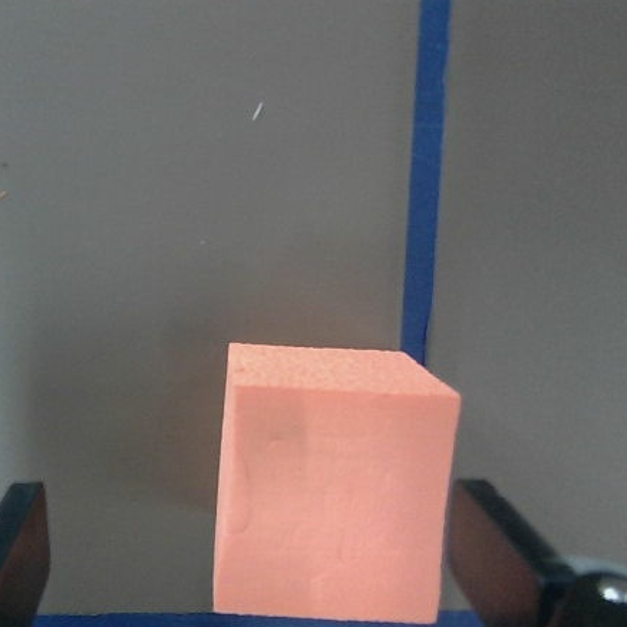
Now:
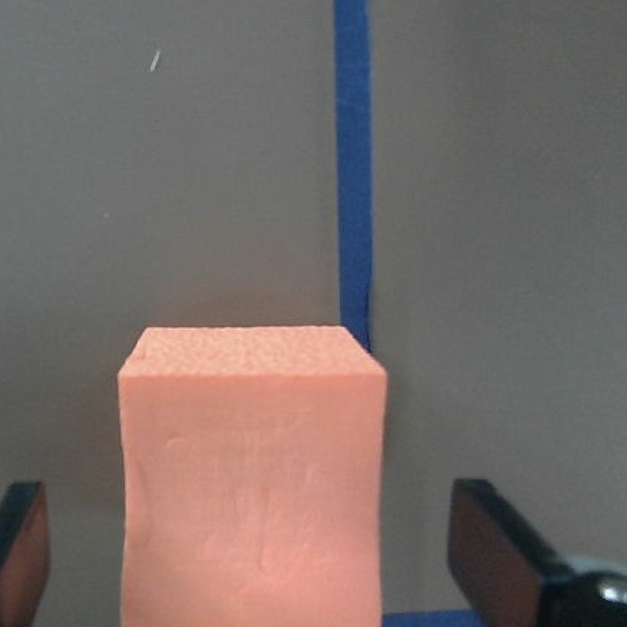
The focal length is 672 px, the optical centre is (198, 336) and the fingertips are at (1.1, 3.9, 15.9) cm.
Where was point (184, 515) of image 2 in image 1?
[278, 507]
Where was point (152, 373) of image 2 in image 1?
[262, 384]
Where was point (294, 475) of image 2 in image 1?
[375, 479]
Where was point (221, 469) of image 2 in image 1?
[313, 470]
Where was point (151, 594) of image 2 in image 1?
[244, 573]
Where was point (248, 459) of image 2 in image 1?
[337, 463]
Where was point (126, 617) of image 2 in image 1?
[221, 592]
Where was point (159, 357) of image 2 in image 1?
[258, 371]
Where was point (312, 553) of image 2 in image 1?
[384, 546]
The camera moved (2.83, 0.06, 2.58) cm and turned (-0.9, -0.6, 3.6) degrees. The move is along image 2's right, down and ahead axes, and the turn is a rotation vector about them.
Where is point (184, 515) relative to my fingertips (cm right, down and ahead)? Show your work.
In image 1: (278, 507)
Lens distortion: small
With the camera's turn undone = (278, 507) rotated by (0.9, 0.6, -3.6) degrees = (295, 490)
Disparity in x = 295 - 184 = 111 px
Pixels from centre = 295 - 198 = 97 px
Depth = (focal length * move right - pixels from centre * move ahead) / disparity = (672 * 2.83 - 97 * 2.58) / 111 = (1901.76 - 250.26) / 111 = 1651.5 / 111 = 14.9 cm
Right of the camera = (x - centre x) * depth / focal length = (184 - 198) * 14.9 / 672 = -0.3 cm
Down from the camera = (y - centre y) * depth / focal length = (515 - 336) * 14.9 / 672 = 4.0 cm
Offset = (right, down, depth) - fingertips = (-0.3, 4.0, 14.9) - (1.1, 3.9, 15.9) = (-1.4, 0.1, -1.0) cm
Is that point where the fingertips would close? yes
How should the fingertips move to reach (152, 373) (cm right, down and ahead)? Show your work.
In image 1: (262, 384)
Lens distortion: small
With the camera's turn undone = (262, 384) rotated by (0.9, 0.6, -3.6) degrees = (272, 369)
Disparity in x = 272 - 152 = 120 px
Pixels from centre = 272 - 198 = 74 px
Depth = (focal length * move right - pixels from centre * move ahead) / disparity = (672 * 2.83 - 74 * 2.58) / 120 = (1901.76 - 190.92) / 120 = 1710.84 / 120 = 14.3 cm
Right of the camera = (x - centre x) * depth / focal length = (152 - 198) * 14.3 / 672 = -1.0 cm
Down from the camera = (y - centre y) * depth / focal length = (373 - 336) * 14.3 / 672 = 0.8 cm
Offset = (right, down, depth) - fingertips = (-1.0, 0.8, 14.3) - (1.1, 3.9, 15.9) = (-2.1, -3.1, -1.6) cm
Is that point where the fingertips would close? no
